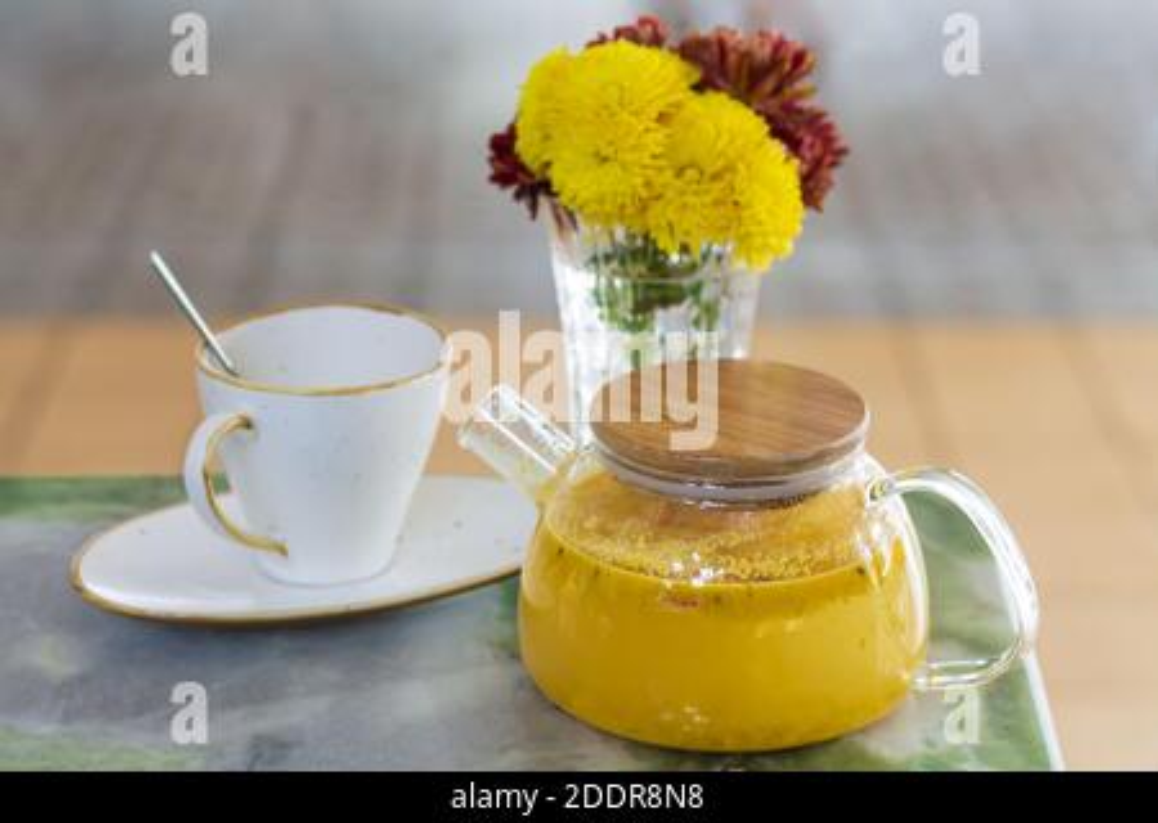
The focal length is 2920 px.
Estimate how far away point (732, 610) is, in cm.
99.1
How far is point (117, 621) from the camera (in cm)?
110.8
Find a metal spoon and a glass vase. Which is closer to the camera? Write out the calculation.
Metal spoon: pixel (191, 312), depth ≈ 111.8 cm
Glass vase: pixel (642, 304), depth ≈ 123.4 cm
Depths: 111.8 < 123.4
Closer to the camera: metal spoon
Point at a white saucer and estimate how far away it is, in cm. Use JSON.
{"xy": [243, 595], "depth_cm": 110.7}
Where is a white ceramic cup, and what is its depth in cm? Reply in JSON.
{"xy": [317, 435], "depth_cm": 108.1}
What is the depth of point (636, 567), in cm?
100.3
